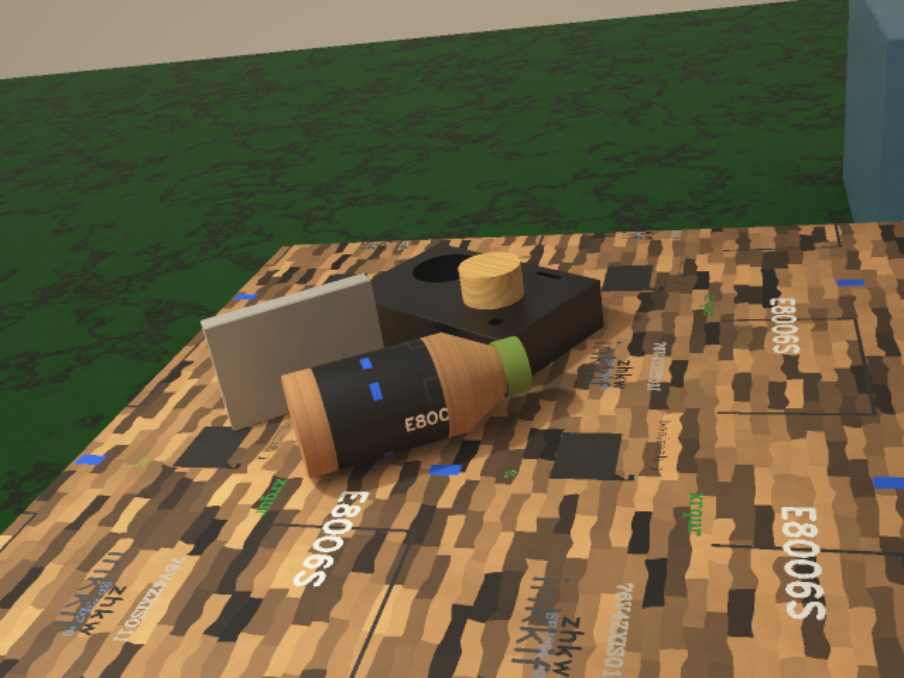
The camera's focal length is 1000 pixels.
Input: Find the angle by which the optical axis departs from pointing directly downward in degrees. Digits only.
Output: 63
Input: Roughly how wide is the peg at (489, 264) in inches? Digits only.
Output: 1.4
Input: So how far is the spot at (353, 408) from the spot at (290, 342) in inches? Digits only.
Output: 3.5
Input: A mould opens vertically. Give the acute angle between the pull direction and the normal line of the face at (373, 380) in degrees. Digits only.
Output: 34
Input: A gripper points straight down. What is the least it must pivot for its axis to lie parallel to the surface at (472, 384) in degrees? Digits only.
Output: 18
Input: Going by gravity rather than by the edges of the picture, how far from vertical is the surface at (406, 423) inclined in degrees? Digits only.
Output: 1
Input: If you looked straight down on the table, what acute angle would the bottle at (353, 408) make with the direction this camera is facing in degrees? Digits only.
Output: 77
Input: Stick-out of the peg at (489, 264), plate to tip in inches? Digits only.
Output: 0.8
